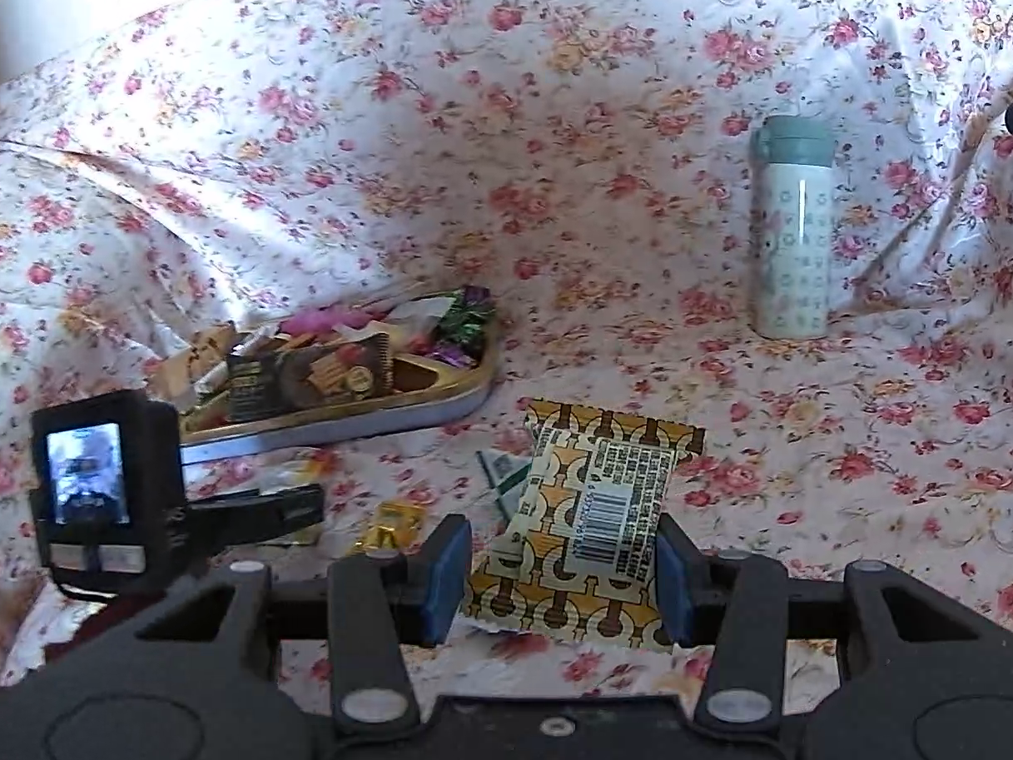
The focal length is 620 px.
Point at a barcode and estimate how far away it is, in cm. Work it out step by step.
Position in the image: (603, 512)
Opposite edges: (592, 562), (608, 484)
Span in pixels = sqrt((608 - 592)**2 + (562 - 484)**2) = 80 px
Physical span ~ 1.8 cm
Distance = focal length * physical span / span in pixels = 620 * 1.8 / 80 = 13.9 cm
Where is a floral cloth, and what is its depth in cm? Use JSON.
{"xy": [524, 98], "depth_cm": 45.0}
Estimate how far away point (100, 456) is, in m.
0.21
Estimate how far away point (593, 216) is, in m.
0.55
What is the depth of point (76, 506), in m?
0.21
